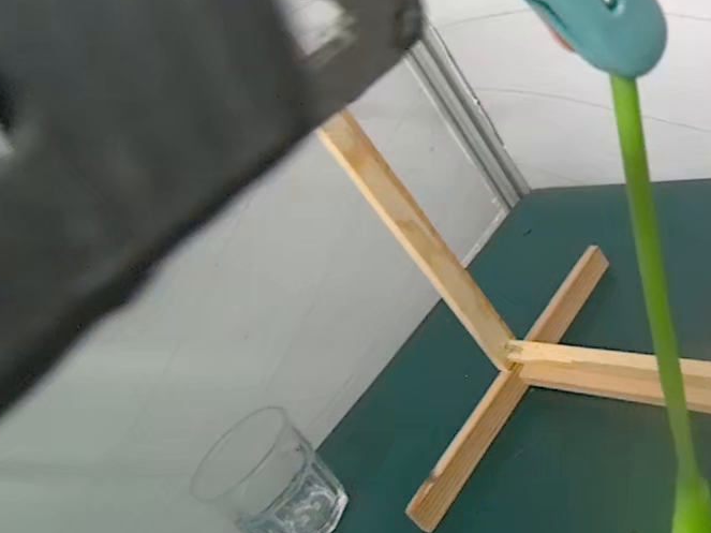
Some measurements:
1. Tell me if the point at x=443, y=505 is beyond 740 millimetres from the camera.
nope
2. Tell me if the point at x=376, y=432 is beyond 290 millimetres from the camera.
yep
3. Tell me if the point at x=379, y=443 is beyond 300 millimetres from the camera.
yep
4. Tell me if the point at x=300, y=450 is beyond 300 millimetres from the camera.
yep
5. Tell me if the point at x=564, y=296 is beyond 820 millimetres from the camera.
nope
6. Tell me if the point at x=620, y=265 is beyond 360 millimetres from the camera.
yep
